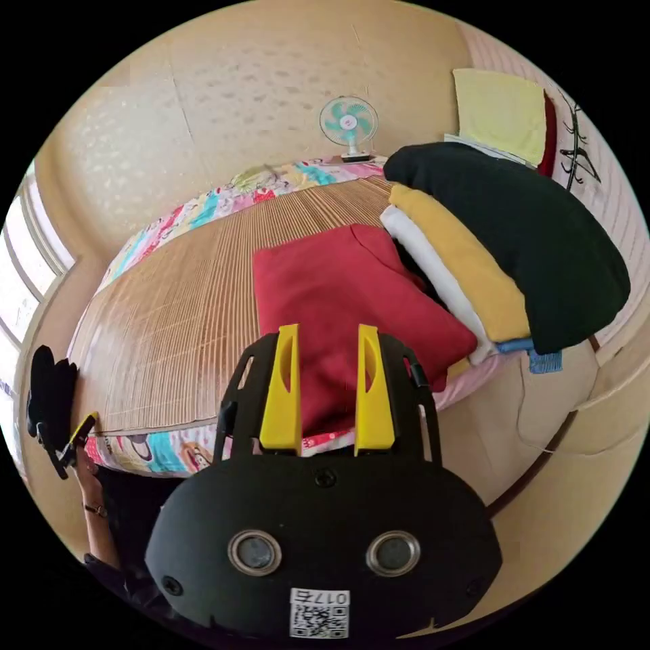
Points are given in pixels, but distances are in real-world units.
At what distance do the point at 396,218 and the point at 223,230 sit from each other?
1.984ft

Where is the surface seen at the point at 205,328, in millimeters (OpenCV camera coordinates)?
(-237, -6, 336)

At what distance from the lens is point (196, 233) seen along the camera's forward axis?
63.3cm

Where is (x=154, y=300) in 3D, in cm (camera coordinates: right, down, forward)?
(-50.5, -8.9, 42.8)

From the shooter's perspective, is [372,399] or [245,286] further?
[245,286]

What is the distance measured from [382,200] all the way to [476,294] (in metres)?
0.55

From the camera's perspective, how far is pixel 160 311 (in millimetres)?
393

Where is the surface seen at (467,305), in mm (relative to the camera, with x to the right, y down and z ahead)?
(194, -34, 211)

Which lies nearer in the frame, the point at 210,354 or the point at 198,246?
the point at 210,354

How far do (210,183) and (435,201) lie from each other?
1623 millimetres

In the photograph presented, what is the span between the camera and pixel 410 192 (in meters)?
0.24

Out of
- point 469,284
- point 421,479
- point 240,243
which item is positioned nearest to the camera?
point 421,479

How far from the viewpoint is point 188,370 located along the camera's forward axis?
0.29m

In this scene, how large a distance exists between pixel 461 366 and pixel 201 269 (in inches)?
25.66

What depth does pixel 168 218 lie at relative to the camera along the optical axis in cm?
97.5

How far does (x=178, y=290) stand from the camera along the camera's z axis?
43.0 cm

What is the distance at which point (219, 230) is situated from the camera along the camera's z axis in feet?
1.96

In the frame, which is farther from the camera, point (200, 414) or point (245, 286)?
point (245, 286)

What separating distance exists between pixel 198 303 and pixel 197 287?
0.234 ft

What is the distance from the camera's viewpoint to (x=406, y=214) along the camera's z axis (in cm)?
27.2

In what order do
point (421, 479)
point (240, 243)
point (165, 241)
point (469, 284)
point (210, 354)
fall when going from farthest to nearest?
point (165, 241), point (240, 243), point (210, 354), point (469, 284), point (421, 479)

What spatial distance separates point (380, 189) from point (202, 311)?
753mm

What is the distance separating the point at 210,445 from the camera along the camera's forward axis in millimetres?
219
